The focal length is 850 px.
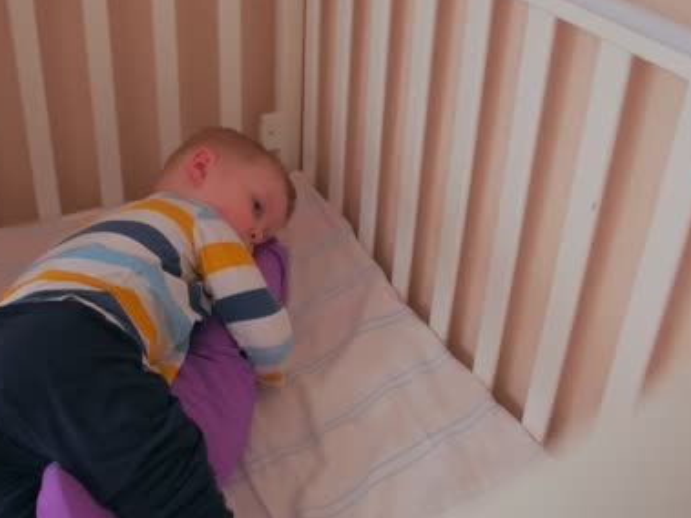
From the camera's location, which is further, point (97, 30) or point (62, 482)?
point (97, 30)

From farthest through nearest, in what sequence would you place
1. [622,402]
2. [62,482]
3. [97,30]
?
[97,30]
[622,402]
[62,482]

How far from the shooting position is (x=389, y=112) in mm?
1482

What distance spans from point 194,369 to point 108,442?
0.30 metres

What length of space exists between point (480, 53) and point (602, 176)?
27cm

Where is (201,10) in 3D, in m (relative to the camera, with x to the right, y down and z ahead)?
(-0.28, -0.48, 1.62)

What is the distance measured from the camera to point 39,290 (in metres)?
1.04

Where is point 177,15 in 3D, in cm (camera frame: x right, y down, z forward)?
(-32, -47, 160)

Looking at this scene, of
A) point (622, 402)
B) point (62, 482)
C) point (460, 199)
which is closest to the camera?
point (62, 482)

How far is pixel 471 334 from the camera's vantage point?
1.39 m

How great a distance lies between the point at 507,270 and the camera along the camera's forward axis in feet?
3.98

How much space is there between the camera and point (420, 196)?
1.43m

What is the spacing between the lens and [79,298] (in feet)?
3.35

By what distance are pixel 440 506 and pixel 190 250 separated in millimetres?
492

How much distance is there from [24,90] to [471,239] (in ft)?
2.77

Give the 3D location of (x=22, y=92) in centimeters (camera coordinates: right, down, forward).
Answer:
(-59, -30, 151)

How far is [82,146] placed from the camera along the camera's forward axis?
1.64m

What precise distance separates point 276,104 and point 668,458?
62.0 inches

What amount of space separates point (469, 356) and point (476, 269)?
16cm

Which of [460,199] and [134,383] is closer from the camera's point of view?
[134,383]

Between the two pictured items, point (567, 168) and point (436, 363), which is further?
point (436, 363)

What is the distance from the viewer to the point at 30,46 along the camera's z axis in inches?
58.1

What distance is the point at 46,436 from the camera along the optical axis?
0.90 meters
